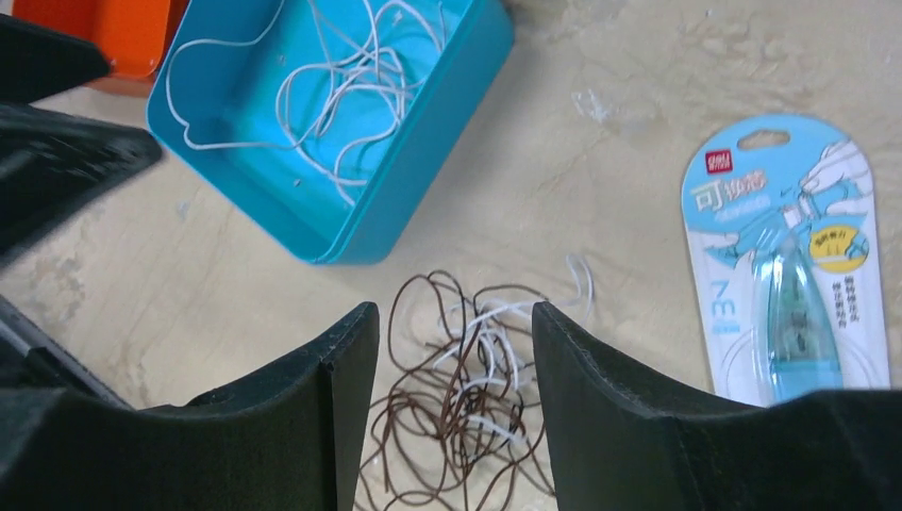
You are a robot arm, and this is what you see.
Input: Keeping the correction-tape pack located at column 778, row 185 where it is, which way must the light blue tray located at column 227, row 79 be moved to reach it, right or left?
Output: right
Input: The light blue tray located at column 227, row 79 stays where it is. Does the correction-tape pack located at column 778, row 185 need to move up or down in the image to get there?
Output: up
Input: In camera depth, does carrying the light blue tray located at column 227, row 79 to the correction-tape pack located at column 778, row 185 take it farther from the lens or closer to the lens?
Output: closer
